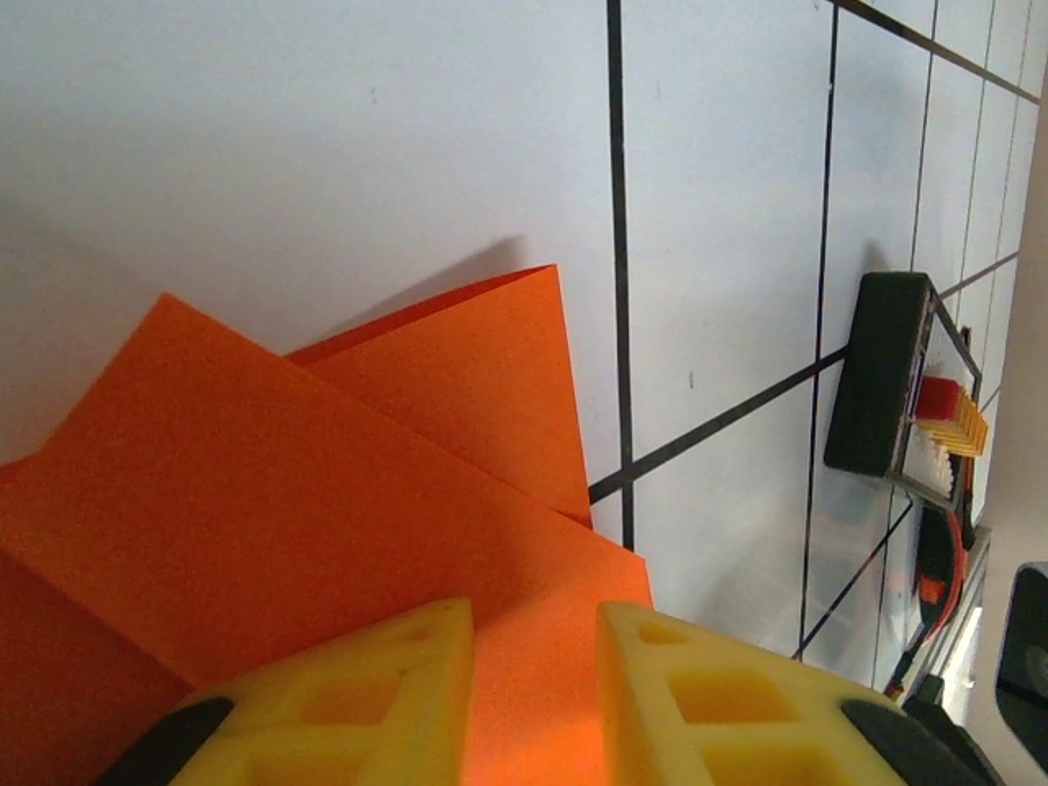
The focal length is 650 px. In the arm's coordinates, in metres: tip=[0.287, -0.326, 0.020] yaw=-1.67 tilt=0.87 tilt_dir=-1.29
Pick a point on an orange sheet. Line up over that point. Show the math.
Orange sheet: at (220, 503)
Where the gripper would land: (504, 620)
Gap right in the image ≈ -0.039 m
Gap up in the image ≈ 0.027 m
Image right, in the arm's axes = (cos(yaw), sin(yaw)) = (cos(-1.67), sin(-1.67)) = (-0.099, -0.995)
Image up, in the arm's axes = (-sin(yaw), cos(yaw)) = (0.995, -0.099)
Move = gap right * image right + gap up * image up = -0.039 * (-0.099, -0.995) + 0.027 * (0.995, -0.099) = (0.031, 0.036) m
Goal = tip + move = (0.287, -0.326) + (0.031, 0.036) = (0.318, -0.290) m
Length of the move = sqrt(0.031^2 + 0.036^2) = 0.048 m
Lined up already (within 0.02 m)? 0.048 >= 0.02, so no
